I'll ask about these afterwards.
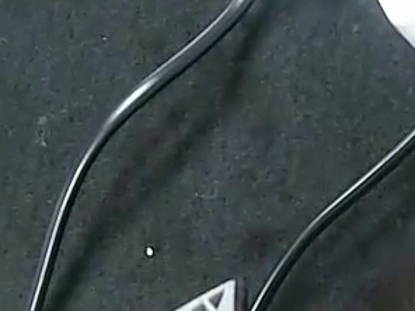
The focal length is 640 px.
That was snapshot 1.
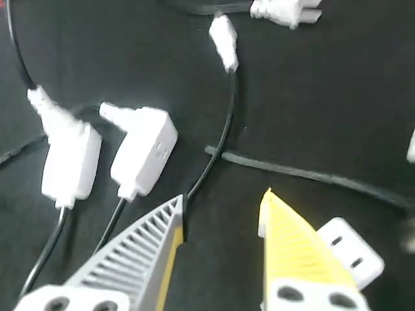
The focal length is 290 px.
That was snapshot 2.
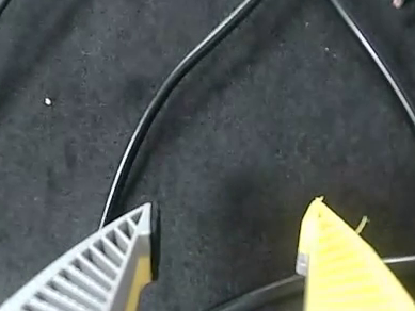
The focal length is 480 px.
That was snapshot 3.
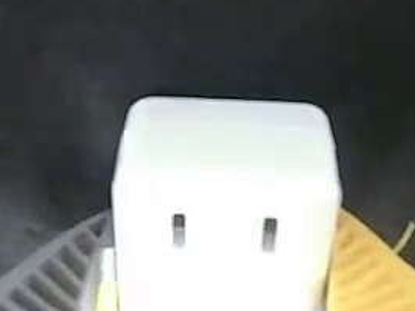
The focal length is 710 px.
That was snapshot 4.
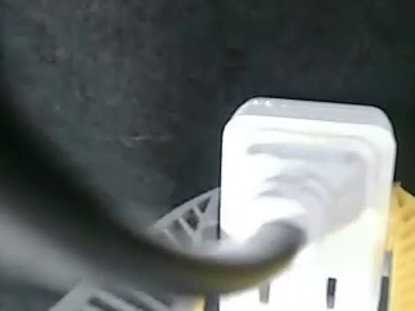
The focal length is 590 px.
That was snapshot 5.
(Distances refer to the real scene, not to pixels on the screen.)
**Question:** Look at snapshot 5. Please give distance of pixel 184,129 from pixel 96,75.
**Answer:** 2.2 centimetres.

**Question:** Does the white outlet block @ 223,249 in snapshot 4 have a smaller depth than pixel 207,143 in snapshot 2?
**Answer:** Yes.

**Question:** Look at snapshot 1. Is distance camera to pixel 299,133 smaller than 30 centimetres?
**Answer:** Yes.

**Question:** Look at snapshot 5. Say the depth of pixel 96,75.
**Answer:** 12.8 centimetres.

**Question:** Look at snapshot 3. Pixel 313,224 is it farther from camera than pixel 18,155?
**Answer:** No.

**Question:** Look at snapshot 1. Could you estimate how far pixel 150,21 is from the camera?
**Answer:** 20.1 centimetres.

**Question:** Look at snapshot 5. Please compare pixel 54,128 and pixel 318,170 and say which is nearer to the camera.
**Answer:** Pixel 318,170.

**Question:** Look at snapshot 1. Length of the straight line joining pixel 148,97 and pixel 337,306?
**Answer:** 7.8 centimetres.

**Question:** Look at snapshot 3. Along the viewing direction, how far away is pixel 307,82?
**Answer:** 14.3 centimetres.

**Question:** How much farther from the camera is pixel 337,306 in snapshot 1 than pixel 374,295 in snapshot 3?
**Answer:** 5.1 centimetres.

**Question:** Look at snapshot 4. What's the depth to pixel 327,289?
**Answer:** 11.2 centimetres.

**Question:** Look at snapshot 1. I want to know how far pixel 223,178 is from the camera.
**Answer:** 17.4 centimetres.

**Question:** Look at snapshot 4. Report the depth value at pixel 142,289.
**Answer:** 11.1 centimetres.

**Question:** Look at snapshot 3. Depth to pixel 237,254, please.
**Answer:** 14.3 centimetres.

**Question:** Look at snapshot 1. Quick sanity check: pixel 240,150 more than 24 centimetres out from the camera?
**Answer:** No.

